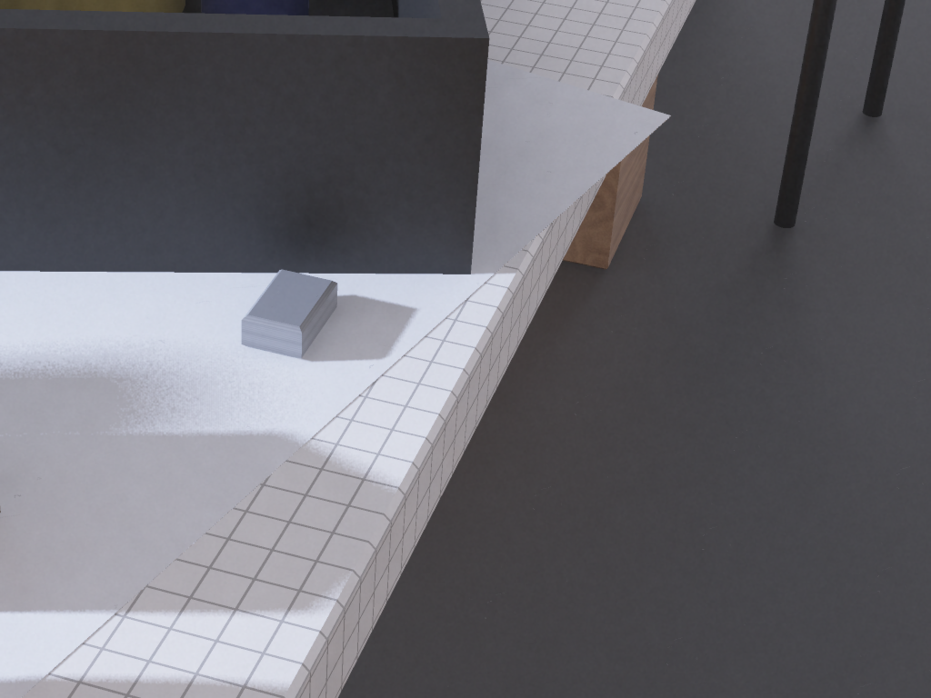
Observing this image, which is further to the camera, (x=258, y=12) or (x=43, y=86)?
(x=258, y=12)

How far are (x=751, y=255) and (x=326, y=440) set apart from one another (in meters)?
1.986

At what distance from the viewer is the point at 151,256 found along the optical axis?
1.788ft

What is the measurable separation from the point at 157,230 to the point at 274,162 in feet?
0.129

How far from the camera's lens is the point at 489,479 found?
2011 millimetres

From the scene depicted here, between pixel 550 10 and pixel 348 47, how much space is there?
218 mm

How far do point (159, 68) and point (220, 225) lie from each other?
2.01 inches

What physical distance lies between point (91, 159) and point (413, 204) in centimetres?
9.0

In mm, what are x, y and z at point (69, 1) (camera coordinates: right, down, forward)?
(-133, -117, 644)

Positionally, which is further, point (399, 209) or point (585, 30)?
point (585, 30)

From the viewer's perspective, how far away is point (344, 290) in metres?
0.546

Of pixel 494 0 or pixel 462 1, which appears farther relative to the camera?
pixel 494 0

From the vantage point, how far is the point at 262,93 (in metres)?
0.519

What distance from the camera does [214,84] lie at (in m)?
0.516

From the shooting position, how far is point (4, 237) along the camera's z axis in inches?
21.14

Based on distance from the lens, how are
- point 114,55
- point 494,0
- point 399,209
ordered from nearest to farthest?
point 114,55
point 399,209
point 494,0

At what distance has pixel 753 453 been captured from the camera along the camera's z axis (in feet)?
6.824

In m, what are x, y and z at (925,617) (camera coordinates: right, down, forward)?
(0.450, 0.263, 1.874)

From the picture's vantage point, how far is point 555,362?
220.0 cm

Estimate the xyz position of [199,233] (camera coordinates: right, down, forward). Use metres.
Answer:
(-0.075, -0.033, 0.542)

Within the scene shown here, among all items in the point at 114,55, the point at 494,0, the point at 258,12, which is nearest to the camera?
the point at 114,55

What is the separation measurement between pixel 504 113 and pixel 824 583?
1.345m

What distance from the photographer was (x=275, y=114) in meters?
0.523
